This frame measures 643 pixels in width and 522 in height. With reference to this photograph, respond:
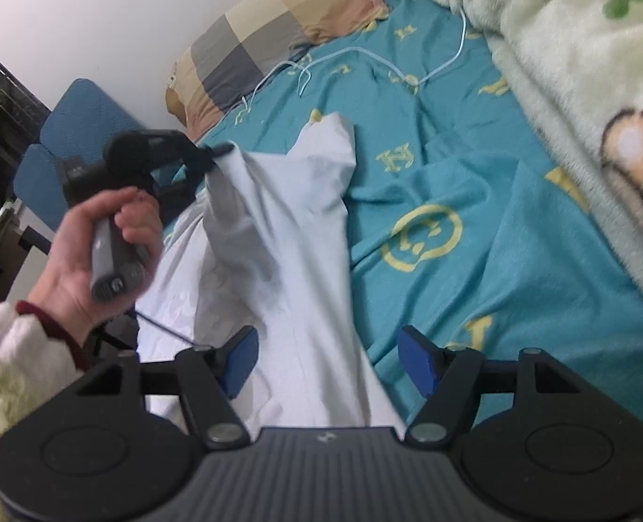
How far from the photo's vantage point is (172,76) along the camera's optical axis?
3.403 ft

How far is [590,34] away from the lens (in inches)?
4.95

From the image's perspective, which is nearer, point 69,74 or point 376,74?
point 376,74

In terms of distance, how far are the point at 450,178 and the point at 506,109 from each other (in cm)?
12.7

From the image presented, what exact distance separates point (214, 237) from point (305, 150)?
0.567 feet

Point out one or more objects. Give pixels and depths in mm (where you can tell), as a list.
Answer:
- pale green fleece blanket (579,101): 144 mm
- blue chair (74,143): 1128 mm
- thin white cable (391,65)
- teal bedsheet (485,250)

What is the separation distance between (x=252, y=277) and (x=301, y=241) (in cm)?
6.5

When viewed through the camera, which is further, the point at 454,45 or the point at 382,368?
the point at 454,45

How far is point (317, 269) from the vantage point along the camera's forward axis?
30.6 centimetres

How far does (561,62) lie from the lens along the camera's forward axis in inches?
6.07

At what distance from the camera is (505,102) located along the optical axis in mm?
328

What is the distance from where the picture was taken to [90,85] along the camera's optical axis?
104.2 centimetres

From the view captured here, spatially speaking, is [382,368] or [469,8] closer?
[382,368]

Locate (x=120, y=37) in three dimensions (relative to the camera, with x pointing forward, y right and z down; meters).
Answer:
(0.956, -0.776, -0.844)

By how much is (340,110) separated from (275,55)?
0.490m

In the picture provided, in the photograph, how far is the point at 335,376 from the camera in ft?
0.767

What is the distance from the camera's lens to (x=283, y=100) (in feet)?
2.226

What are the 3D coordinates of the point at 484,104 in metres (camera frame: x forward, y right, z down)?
(0.351, 0.195, -0.185)
